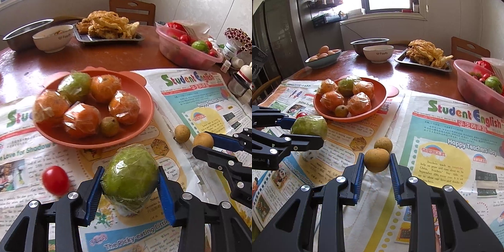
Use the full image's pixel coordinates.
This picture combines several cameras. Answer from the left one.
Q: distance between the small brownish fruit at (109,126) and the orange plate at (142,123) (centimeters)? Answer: 4.0
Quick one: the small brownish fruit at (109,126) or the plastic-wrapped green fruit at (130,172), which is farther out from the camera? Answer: small brownish fruit
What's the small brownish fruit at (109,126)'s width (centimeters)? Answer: 2.2
